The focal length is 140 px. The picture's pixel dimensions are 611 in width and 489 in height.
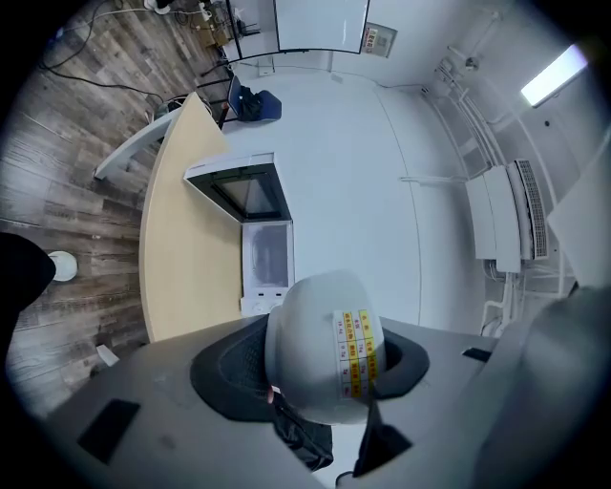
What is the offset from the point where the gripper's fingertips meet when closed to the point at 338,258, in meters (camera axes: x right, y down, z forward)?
(0.240, 0.066, 1.017)

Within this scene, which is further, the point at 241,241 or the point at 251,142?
the point at 251,142

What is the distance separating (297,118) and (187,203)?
1.549 m

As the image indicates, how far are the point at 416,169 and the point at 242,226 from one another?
1.701m

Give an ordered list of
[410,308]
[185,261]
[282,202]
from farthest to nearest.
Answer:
[410,308] > [282,202] > [185,261]

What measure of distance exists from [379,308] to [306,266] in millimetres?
726

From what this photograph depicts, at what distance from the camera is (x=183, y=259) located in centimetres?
27.8

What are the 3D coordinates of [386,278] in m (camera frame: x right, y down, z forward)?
(0.669, 0.298, 1.117)

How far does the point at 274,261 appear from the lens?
2.055 ft

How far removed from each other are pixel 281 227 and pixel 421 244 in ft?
4.241

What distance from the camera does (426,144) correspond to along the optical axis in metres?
1.231

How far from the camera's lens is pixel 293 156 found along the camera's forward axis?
1.198 m

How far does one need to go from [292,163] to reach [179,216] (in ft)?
3.763

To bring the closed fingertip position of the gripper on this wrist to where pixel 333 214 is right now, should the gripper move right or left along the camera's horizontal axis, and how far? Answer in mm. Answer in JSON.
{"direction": "right", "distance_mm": 208}

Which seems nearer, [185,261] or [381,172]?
[185,261]

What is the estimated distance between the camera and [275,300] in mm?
545

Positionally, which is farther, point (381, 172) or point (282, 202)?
point (381, 172)

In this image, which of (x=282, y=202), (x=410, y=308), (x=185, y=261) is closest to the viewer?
(x=185, y=261)

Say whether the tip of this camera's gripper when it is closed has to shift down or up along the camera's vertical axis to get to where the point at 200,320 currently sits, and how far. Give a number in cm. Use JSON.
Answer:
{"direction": "down", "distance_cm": 15.5}

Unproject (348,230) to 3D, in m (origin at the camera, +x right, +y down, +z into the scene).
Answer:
(0.339, -0.104, 1.145)

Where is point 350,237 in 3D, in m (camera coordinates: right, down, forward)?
(0.354, -0.049, 1.141)

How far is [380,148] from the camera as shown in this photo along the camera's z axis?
1.212 metres

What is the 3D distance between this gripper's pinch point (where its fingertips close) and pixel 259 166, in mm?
301

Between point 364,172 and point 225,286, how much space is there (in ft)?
4.427

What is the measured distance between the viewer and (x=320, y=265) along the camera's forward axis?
1.122m

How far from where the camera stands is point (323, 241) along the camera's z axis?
3.729 feet

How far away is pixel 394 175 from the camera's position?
3.907 ft
